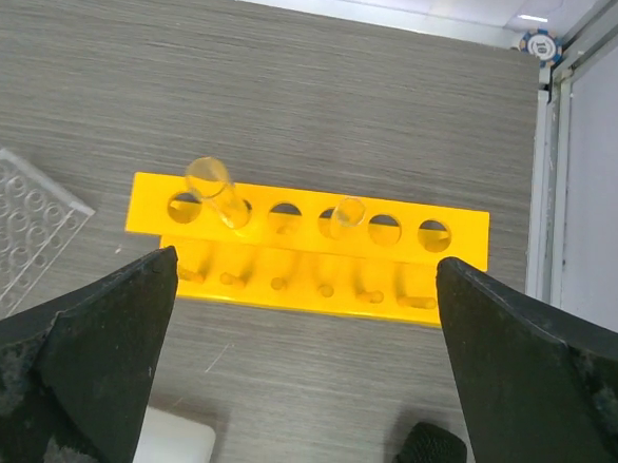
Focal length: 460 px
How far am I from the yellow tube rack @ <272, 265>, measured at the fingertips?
209 mm
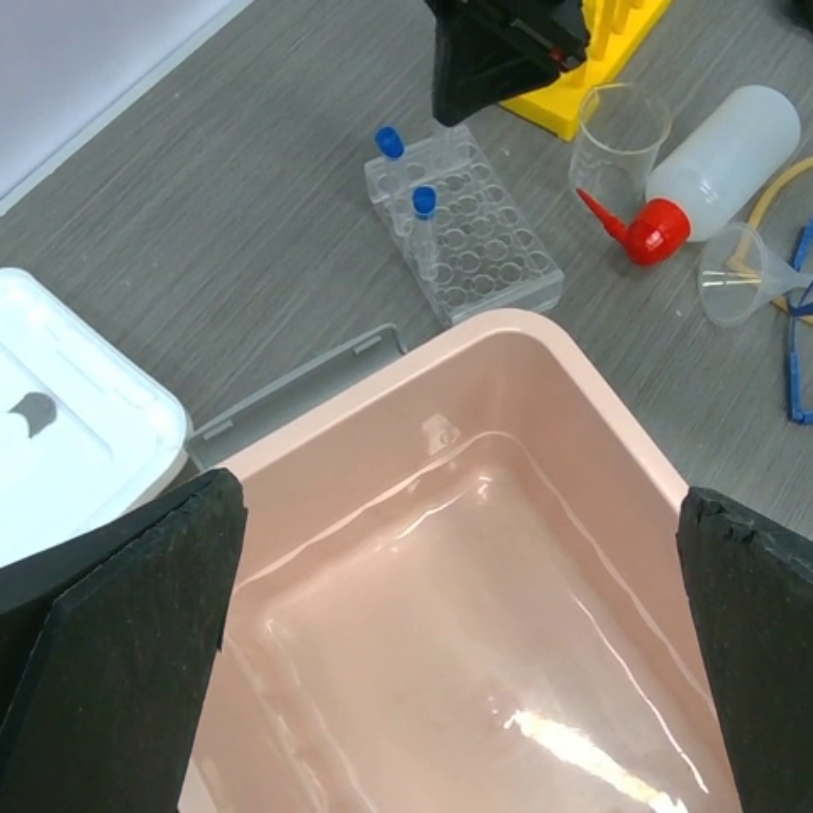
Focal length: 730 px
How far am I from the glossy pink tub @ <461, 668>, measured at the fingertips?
273 mm
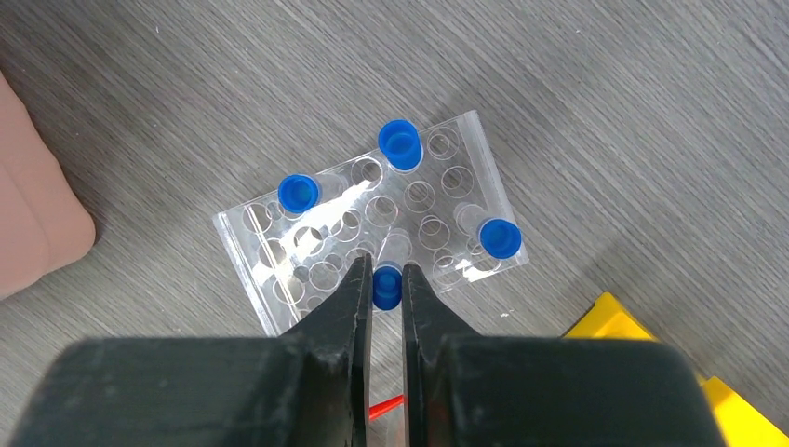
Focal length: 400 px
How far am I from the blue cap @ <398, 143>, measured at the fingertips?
49 mm
